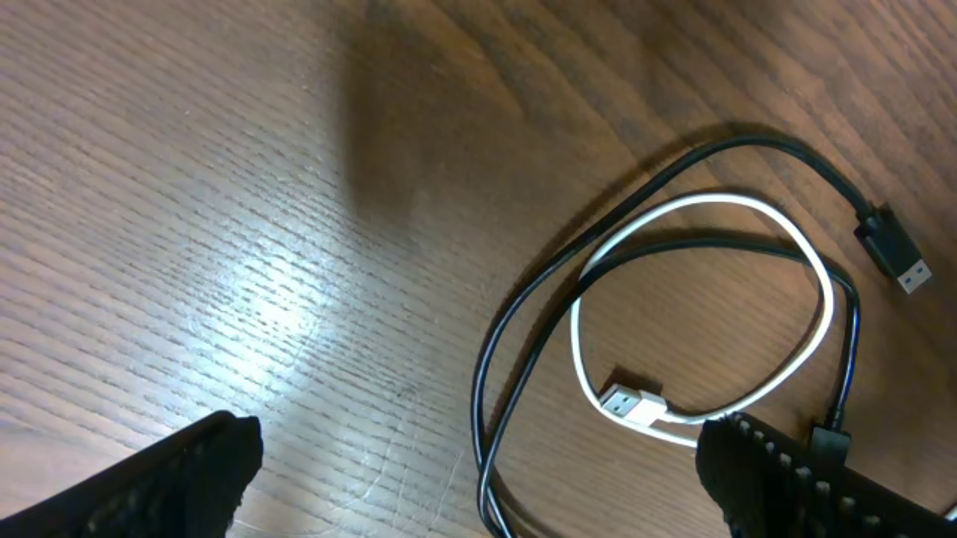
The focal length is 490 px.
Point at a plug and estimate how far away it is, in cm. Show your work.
Position in the image: (882, 236)
Edges: (876, 262), (909, 239)
Span in the image = sqrt((909 - 876)^2 + (262 - 239)^2) = 40 px
Real span ≈ 1.6 cm
Distance = focal length * real span / span in the image = 490 * 1.6 / 40 = 19.6 cm
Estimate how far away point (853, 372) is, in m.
0.22
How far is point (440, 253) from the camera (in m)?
0.17
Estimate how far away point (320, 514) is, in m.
0.20
